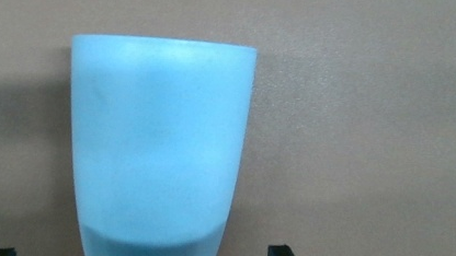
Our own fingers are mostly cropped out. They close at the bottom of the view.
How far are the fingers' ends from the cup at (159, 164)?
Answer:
~40 millimetres
